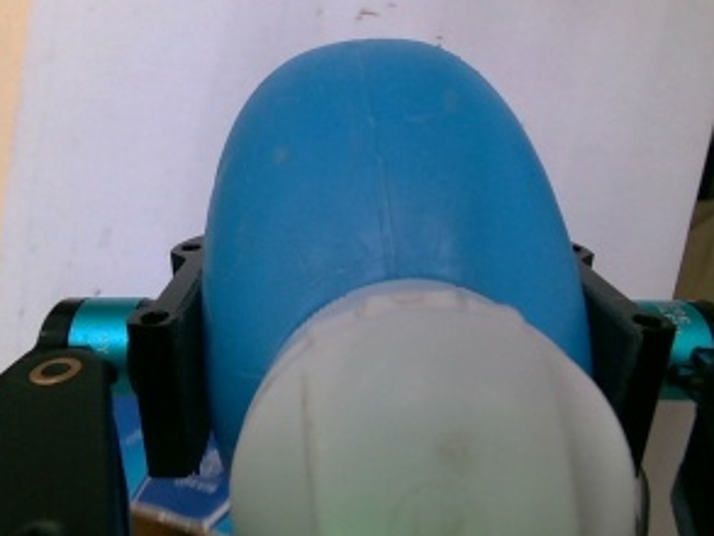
measured depth of the surface at (x=135, y=271): 0.40 meters
3D dist the surface at (x=71, y=98) to the surface at (x=286, y=193): 0.40 meters
depth to the surface at (x=193, y=337): 0.09 meters
estimated depth of the surface at (x=286, y=193): 0.08 meters
depth of the surface at (x=308, y=242): 0.08 meters
camera depth of the surface at (x=152, y=274): 0.40 meters
lens-to-surface at (x=378, y=218) distance: 0.08 meters
the surface at (x=71, y=98) camera distance: 0.40 meters
